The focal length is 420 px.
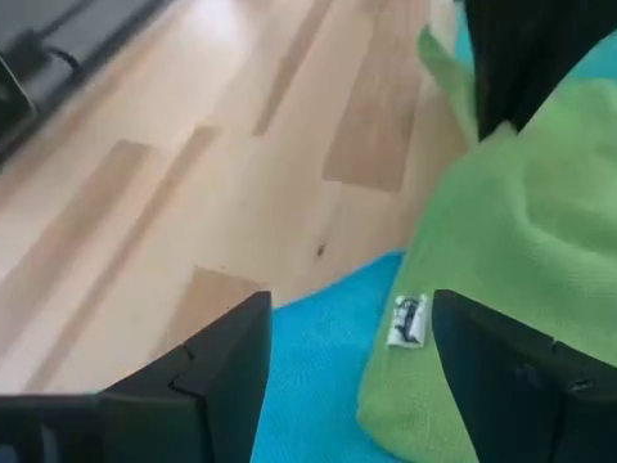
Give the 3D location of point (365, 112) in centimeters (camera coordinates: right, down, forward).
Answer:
(3.8, -7.9, 27.6)

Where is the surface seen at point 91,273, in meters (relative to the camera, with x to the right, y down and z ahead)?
(-0.105, 0.020, 0.201)

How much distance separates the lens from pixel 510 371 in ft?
0.236

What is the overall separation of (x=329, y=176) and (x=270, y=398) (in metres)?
0.126

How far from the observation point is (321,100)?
11.20 inches

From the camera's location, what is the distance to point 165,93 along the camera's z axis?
11.39 inches

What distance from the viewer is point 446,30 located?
345mm

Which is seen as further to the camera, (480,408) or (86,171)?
(86,171)

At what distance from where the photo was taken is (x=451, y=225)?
0.193 meters

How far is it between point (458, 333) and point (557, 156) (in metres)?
0.205

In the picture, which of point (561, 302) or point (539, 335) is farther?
point (561, 302)

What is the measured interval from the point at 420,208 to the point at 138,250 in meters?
0.148

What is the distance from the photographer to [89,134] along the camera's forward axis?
10.38 inches

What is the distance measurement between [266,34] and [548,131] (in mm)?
225

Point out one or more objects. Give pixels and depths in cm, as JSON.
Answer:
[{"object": "white care tag", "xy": [409, 320], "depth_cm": 17.5}]

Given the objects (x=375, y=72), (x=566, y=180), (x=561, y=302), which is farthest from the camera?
(x=375, y=72)

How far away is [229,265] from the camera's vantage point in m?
0.204

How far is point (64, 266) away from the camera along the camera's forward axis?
204 millimetres
